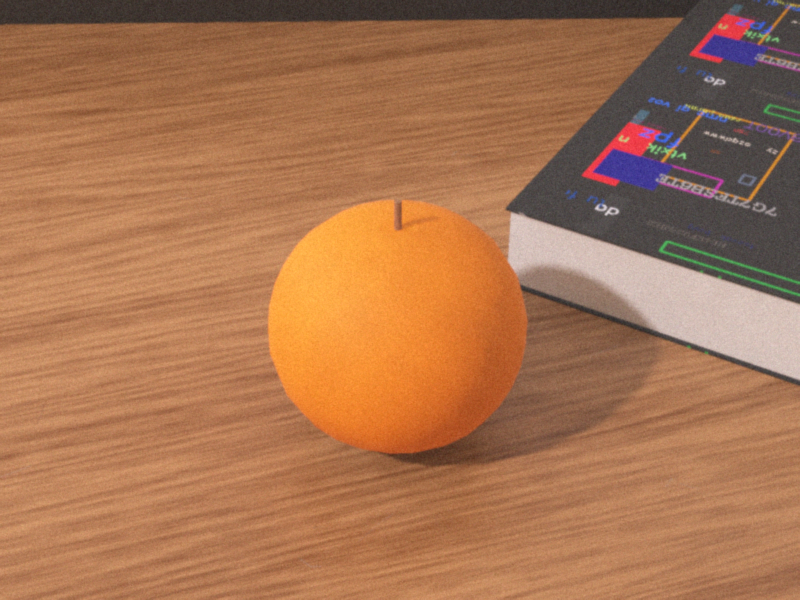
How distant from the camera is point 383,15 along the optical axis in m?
0.708

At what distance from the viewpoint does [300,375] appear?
1.408 ft

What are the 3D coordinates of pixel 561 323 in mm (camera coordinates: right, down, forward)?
(59, 9, 517)

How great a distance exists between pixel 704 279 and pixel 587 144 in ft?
0.288

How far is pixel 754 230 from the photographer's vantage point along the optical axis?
0.504 meters

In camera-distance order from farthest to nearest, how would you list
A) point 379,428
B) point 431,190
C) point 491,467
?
point 431,190 → point 491,467 → point 379,428

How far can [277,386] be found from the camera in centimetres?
48.9

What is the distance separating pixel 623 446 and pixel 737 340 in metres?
0.064

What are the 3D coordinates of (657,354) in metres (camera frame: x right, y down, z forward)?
(0.092, 0.020, 0.503)

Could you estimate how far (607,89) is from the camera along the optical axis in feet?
2.149

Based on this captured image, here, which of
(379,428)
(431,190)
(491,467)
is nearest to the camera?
(379,428)

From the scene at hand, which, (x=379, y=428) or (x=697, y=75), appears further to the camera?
(x=697, y=75)

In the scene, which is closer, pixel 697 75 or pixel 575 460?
pixel 575 460

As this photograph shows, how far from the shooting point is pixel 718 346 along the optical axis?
0.501 metres

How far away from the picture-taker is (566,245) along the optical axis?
0.512m

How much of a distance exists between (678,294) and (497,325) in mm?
100

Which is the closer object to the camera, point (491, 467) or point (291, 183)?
point (491, 467)

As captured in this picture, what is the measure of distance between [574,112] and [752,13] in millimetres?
93

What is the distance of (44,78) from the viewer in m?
0.661

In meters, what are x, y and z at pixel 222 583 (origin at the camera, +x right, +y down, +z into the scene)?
(-0.053, 0.084, 0.419)

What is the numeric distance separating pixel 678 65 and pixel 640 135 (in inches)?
2.46

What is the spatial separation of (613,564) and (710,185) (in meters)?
0.168

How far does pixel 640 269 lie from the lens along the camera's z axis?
501 mm
